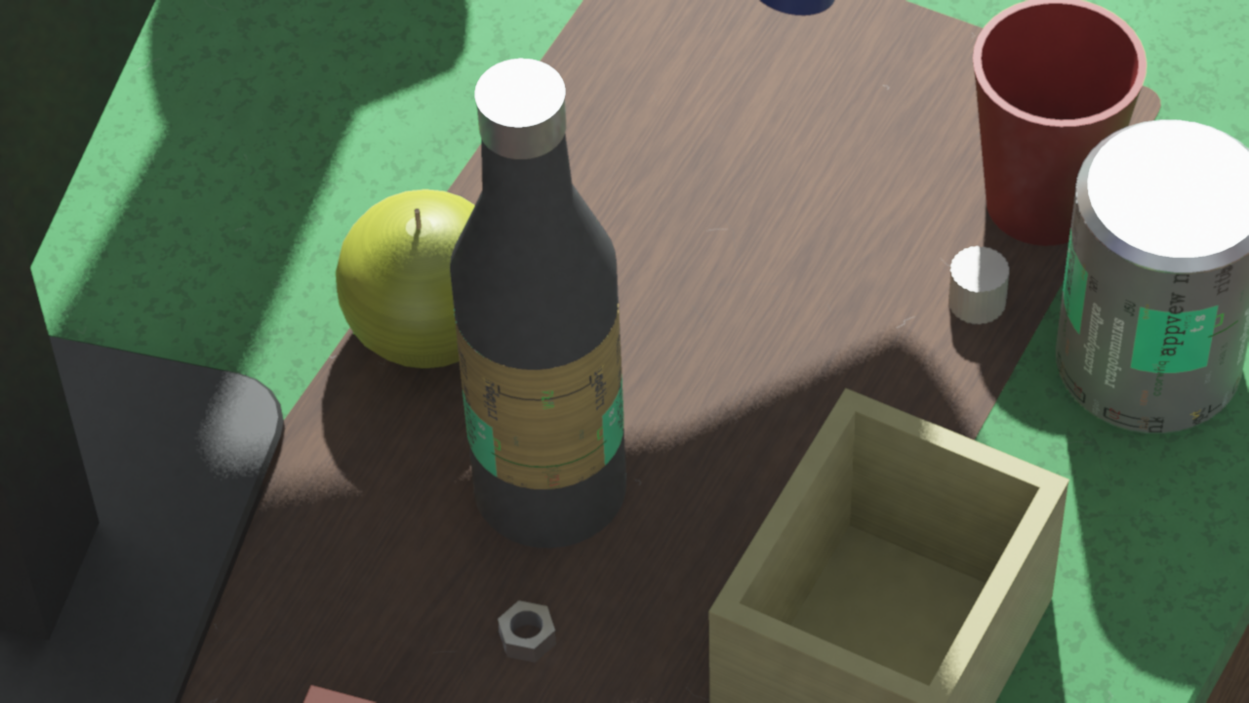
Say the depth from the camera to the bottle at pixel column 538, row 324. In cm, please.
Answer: 118 cm
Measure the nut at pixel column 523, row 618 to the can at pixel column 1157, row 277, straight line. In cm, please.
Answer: 27 cm
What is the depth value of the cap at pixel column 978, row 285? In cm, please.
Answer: 134 cm
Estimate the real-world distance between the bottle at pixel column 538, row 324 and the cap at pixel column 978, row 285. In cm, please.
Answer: 23 cm
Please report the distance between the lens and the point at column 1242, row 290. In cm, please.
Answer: 126 cm
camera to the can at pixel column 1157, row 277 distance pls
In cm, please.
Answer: 124 cm
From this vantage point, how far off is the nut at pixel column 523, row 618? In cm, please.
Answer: 127 cm
